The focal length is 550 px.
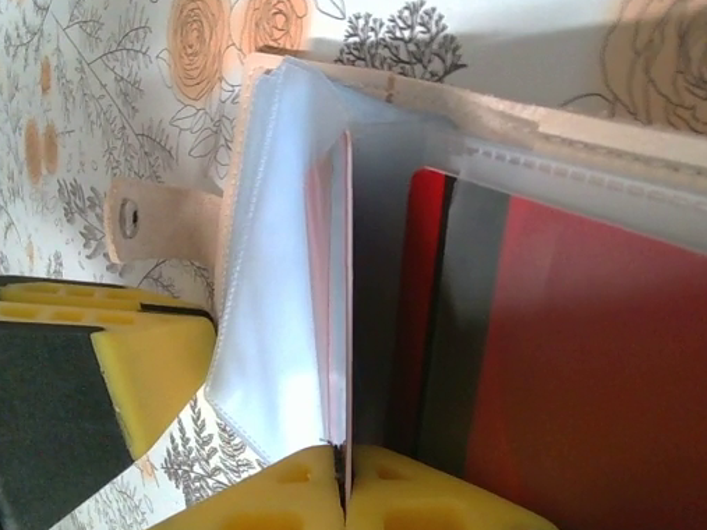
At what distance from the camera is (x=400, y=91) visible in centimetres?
10.6

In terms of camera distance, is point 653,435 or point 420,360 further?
point 420,360

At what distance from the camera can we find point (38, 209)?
1.072 ft

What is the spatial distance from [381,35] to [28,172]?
1.013ft

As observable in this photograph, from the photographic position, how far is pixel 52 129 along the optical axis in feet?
0.95

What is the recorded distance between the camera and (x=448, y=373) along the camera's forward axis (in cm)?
9.3

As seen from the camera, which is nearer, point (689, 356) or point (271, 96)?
point (689, 356)

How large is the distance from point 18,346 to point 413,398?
9.1 centimetres

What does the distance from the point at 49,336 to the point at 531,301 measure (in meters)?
0.11

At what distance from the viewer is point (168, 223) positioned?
0.15 meters

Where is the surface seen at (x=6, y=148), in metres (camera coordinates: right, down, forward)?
(-0.247, -0.083, 0.377)

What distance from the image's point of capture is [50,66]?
28.1 cm

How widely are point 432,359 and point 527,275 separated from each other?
0.02 m

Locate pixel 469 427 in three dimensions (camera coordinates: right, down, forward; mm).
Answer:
(19, 27, 91)

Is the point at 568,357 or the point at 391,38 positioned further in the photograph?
the point at 391,38

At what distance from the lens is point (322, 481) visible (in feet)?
0.25

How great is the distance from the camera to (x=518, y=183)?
8.4 cm
